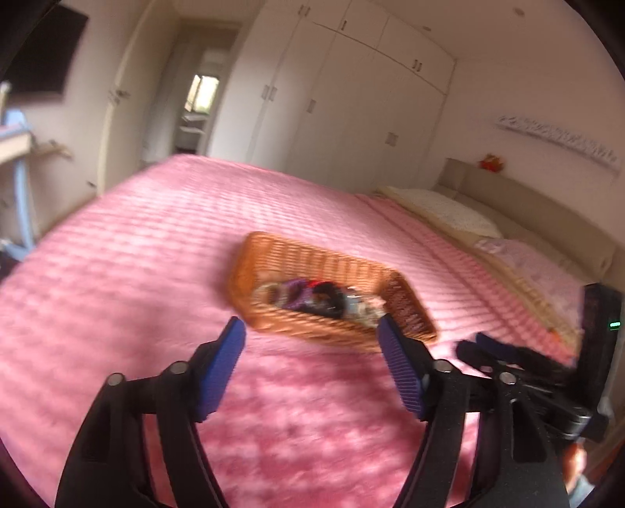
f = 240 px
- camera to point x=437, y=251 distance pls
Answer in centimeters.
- Approx. 91.1 cm.
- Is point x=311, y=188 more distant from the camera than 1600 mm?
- No.
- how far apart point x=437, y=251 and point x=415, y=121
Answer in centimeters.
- Approx. 185.0 cm.
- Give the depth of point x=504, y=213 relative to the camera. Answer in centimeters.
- Approx. 121.5 cm.
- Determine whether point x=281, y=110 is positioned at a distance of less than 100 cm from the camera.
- No.
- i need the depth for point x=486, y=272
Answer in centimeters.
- Approx. 79.2 cm.
